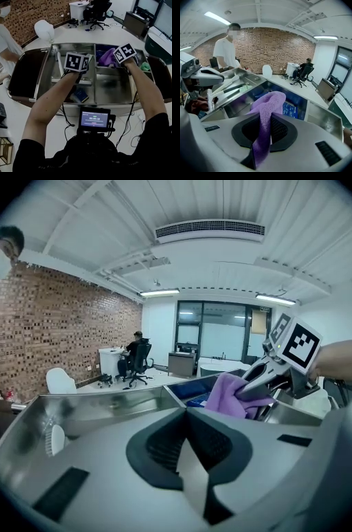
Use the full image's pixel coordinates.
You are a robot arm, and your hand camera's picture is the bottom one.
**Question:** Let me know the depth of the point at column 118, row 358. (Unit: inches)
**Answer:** Approximately 120.1 inches

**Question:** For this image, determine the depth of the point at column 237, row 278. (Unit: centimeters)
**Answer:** Approximately 225.7 centimeters

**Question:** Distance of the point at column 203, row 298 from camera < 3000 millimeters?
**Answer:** No

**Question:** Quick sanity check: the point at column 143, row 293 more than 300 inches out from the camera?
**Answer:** No

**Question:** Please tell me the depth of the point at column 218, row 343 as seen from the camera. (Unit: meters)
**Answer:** Approximately 4.003 meters

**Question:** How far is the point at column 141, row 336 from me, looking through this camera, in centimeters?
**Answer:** Approximately 285.6 centimeters

